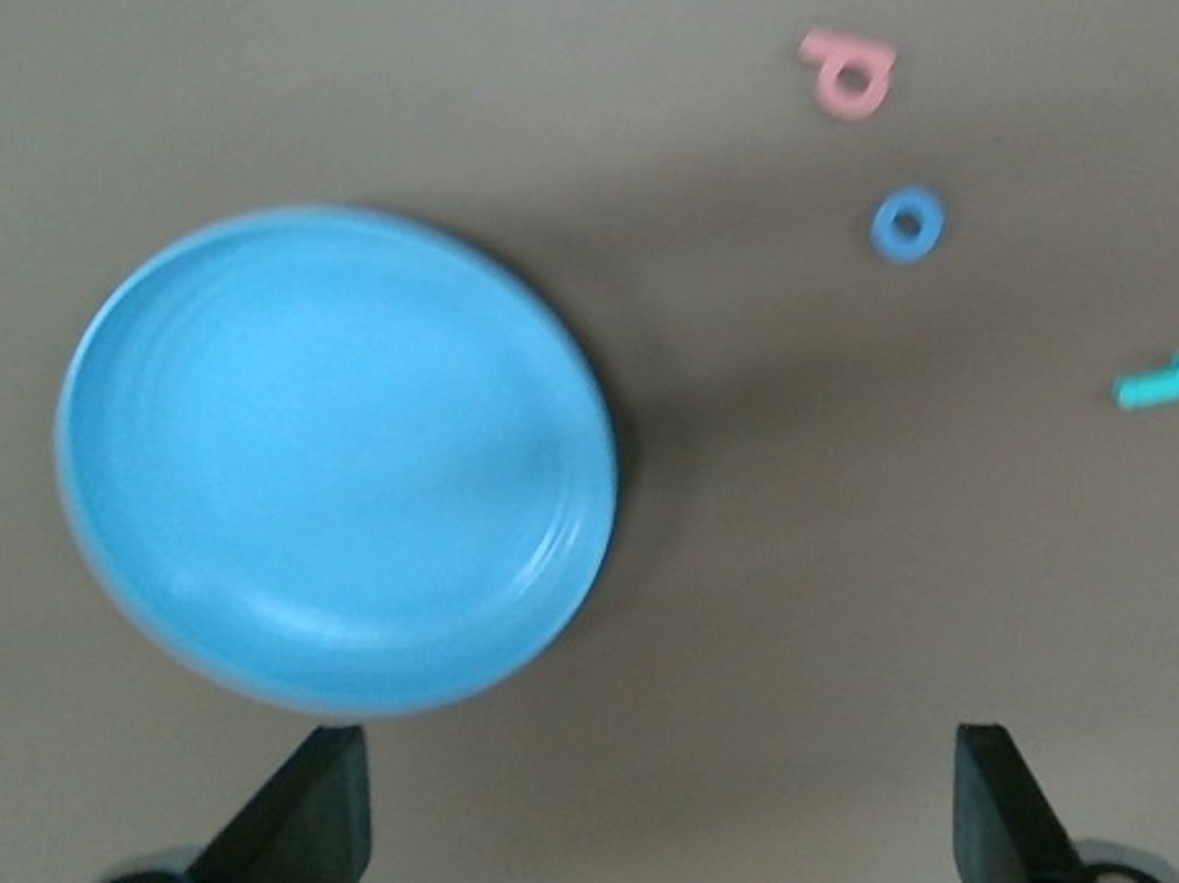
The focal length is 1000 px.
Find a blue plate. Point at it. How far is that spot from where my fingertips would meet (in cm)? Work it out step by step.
Where the fingertips would meet: pixel (664, 747), depth ~ 16.4 cm
Blue plate: pixel (340, 455), depth ~ 37.6 cm
Ahead = object depth - fingertip depth = 37.6 - 16.4 = 21.2 cm
Right of the fingertips ~ -13.6 cm
Down from the fingertips ~ -3.0 cm
Total distance = sqrt(ahead**2 + right**2 + down**2) = sqrt(21.2**2 + (-13.6)**2 + (-3.0)**2) = 25.4 cm
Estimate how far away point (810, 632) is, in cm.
41.8
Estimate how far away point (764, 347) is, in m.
0.379
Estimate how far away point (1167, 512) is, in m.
0.408
